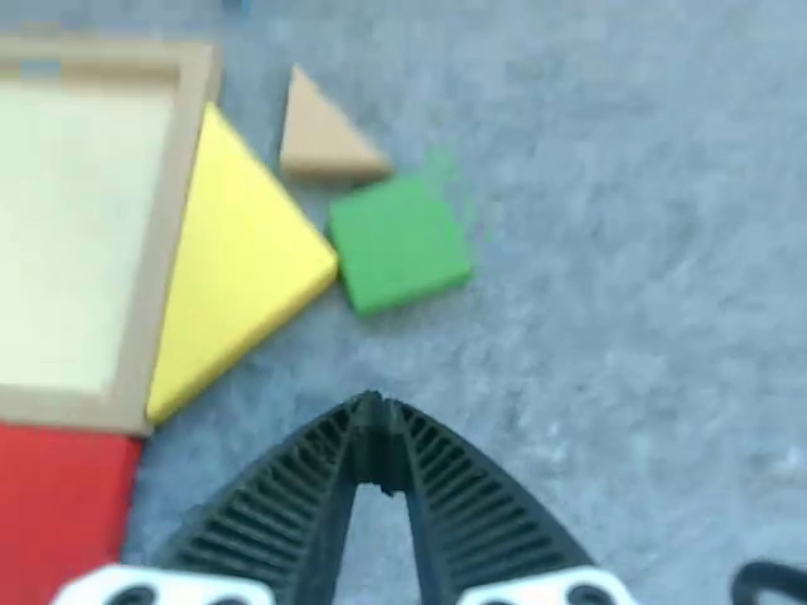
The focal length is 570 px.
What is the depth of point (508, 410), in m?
0.160
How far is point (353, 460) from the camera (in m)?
0.111
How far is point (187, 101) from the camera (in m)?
0.182
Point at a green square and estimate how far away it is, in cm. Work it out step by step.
Location: (400, 243)
Edges: (338, 257), (454, 215)
Size in the image = √((454 - 338)² + (257 - 215)²) = 123 px
Physical size ≈ 3.6 cm
Distance = focal length · physical size / size in the image = 570 · 3.6 / 123 = 16.7 cm
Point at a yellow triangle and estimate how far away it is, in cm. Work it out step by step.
Location: (241, 270)
Edges: (174, 262), (320, 292)
Size in the image = √((320 - 174)² + (292 - 262)²) = 149 px
Physical size ≈ 4.4 cm
Distance = focal length · physical size / size in the image = 570 · 4.4 / 149 = 16.8 cm
